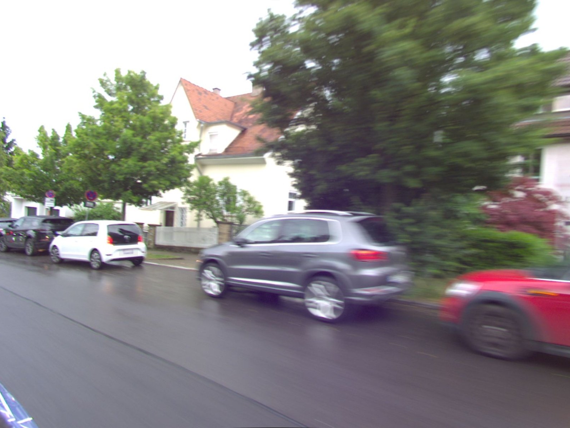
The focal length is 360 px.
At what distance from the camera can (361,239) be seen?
16.7 feet

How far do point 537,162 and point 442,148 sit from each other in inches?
103

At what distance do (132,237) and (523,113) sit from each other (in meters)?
10.7

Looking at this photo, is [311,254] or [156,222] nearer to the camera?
[311,254]

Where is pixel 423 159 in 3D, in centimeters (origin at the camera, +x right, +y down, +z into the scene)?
(273, -103, 704)

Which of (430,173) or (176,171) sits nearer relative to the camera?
(430,173)

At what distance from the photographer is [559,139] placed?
721cm

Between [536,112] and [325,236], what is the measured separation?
156 inches

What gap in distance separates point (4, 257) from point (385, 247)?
16.0 m

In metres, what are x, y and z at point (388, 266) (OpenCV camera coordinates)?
(1.51, 0.75, 5.21)

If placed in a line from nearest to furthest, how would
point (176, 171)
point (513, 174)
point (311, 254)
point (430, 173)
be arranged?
point (311, 254)
point (430, 173)
point (513, 174)
point (176, 171)

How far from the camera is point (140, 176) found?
14.8 metres

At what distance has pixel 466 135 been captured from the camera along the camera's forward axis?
24.8 ft

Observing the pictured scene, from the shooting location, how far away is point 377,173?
7284 mm

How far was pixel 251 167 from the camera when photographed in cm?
1934

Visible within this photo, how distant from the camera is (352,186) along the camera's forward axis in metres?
12.0

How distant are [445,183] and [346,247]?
400cm

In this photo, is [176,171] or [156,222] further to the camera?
[156,222]

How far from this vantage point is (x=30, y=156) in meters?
19.1

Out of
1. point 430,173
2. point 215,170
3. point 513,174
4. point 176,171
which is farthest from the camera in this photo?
point 215,170

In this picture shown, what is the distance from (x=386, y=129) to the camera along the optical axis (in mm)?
6868

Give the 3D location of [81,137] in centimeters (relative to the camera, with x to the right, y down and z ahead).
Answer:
(-800, -292, 1377)

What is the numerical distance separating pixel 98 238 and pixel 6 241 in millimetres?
7606
